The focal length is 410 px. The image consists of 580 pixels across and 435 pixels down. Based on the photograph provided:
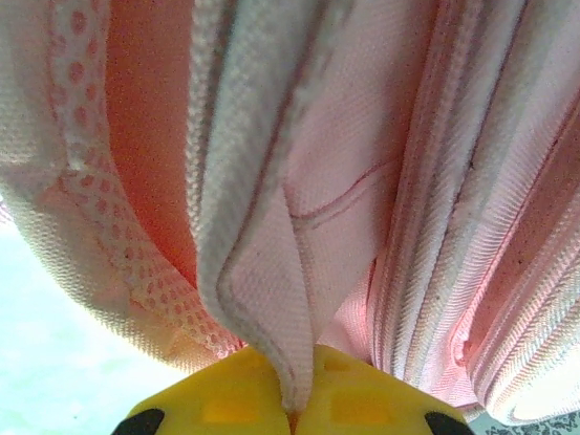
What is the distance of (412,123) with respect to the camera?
3.12 inches

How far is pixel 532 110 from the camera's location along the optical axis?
74 millimetres

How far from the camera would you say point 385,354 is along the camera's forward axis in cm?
10.3

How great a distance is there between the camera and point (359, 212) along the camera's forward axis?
8.2 cm

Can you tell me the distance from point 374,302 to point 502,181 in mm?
40

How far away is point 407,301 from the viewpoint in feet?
0.305

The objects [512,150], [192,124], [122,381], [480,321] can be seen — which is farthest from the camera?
[122,381]

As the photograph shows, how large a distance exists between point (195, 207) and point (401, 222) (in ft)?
0.149

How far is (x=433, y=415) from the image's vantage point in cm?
6.3

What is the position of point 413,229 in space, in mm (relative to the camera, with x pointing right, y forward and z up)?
(26, 85, -2)

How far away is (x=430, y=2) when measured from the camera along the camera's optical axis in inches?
2.67

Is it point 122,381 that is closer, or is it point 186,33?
point 186,33

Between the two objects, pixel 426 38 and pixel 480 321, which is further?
pixel 480 321

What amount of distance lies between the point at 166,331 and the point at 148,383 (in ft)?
0.498

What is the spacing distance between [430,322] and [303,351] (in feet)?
0.130

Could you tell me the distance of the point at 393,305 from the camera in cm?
9.5

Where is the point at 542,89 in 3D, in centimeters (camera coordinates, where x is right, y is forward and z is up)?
(4.5, 7.2, 2.3)

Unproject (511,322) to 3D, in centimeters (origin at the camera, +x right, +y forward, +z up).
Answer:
(5.2, 9.6, -2.5)

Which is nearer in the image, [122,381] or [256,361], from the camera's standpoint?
[256,361]

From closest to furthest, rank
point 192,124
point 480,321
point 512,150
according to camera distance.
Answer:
point 192,124 → point 512,150 → point 480,321

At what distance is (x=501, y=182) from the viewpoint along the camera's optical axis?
82mm

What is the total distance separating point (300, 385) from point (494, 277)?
0.188 feet
